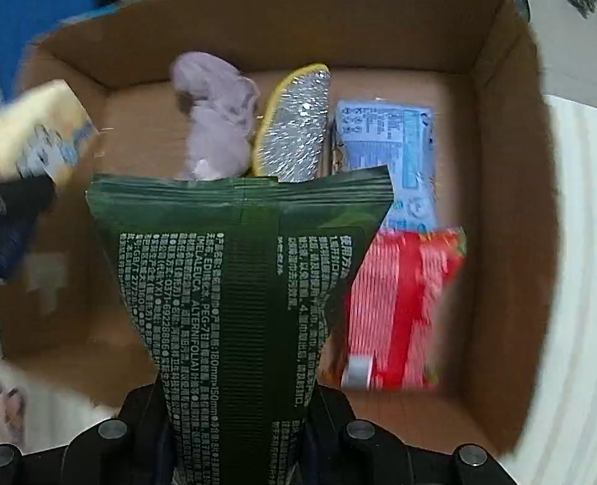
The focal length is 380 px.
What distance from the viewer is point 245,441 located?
80 millimetres

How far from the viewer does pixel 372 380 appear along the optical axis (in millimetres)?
206

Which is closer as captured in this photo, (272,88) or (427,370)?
(427,370)

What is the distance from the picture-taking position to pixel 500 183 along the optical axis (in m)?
0.215

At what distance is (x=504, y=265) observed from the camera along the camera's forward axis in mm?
207

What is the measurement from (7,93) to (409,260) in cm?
87.9

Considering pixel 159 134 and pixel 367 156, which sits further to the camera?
pixel 159 134

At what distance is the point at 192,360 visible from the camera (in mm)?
76

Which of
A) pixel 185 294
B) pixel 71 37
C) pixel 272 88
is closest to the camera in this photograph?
pixel 185 294

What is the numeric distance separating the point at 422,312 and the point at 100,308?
0.239 meters

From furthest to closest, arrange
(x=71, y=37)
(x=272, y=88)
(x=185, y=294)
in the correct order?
(x=272, y=88), (x=71, y=37), (x=185, y=294)

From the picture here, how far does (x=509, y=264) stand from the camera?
19.9 cm

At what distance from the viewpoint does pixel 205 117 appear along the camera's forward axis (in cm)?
23.6

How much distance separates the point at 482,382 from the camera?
0.209 meters

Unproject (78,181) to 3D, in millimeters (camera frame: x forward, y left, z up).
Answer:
(248, 163, 48)

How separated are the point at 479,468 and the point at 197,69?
0.844 ft

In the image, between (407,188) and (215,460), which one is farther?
(407,188)

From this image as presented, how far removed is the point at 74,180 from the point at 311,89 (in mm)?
182

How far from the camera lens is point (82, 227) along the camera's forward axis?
0.837 ft

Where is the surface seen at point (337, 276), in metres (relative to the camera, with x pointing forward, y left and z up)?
(0.078, -0.008, -0.007)

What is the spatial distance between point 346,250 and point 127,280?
1.87 inches

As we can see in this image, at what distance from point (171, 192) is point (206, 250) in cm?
2.0

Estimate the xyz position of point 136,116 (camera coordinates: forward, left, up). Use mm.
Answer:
(287, 132, 108)
